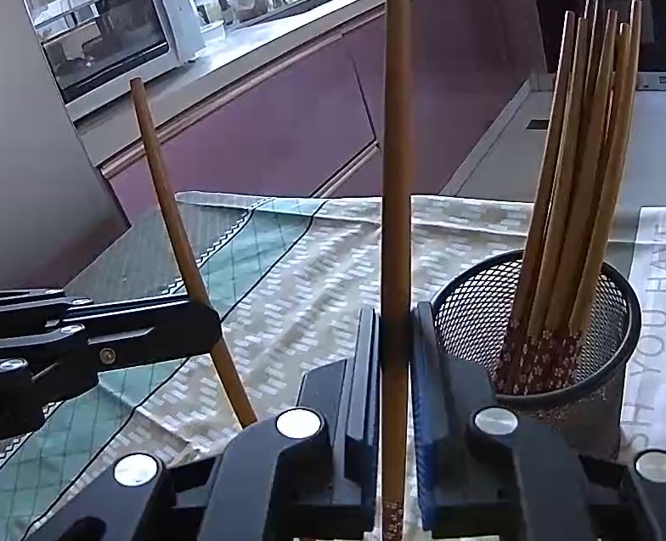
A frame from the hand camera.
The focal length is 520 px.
Operator: how much further back is the spot at x=181, y=17 compared to the spot at x=269, y=229
Give it in meters. Number only.
Robot: 0.51
Operator: Estimate depth: the microwave at x=115, y=31. Give it in meters. Number only.
Robot: 0.94
Operator: Which object lies further away from the lens, the spot at x=485, y=145 or the spot at x=259, y=7?
Robot: spot at x=485, y=145
Operator: The spot at x=503, y=101: how much farther than the spot at x=240, y=11 (meters)? Number only.
Robot: 0.60
